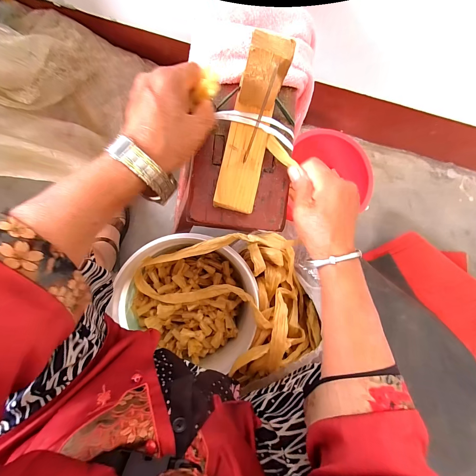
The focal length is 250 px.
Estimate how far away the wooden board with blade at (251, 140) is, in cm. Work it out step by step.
Edge pixels: (275, 34), (230, 210)
Actual size ≈ 17.8 cm
Apparent size = √((275 − 230)² + (210 − 34)²) = 182 px
Depth = focal length × actual size / apparent size = 250 × 17.8 / 182 = 24.5 cm
